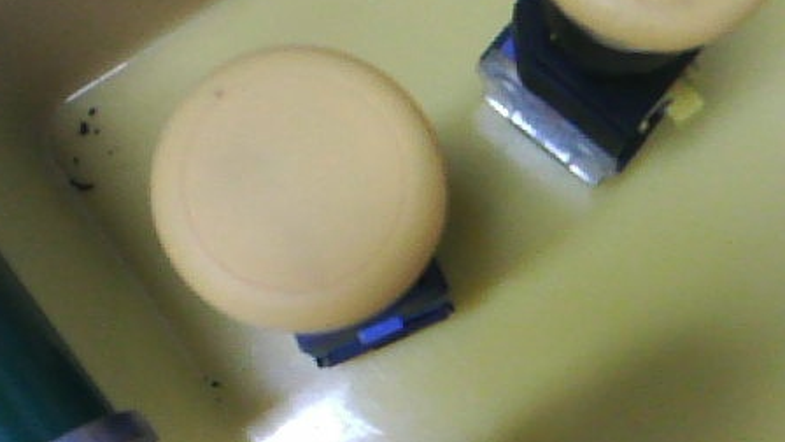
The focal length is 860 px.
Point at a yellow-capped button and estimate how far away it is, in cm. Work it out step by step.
Location: (300, 178)
Opposite edges: (153, 189), (445, 189)
Size in the image = 445 - 153 = 292 px
Real size: about 3.8 cm
Distance from the camera = focal length * real size / size in the image = 860 * 3.8 / 292 = 11.2 cm
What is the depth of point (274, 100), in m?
0.113
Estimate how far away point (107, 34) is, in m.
0.181
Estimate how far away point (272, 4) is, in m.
0.191
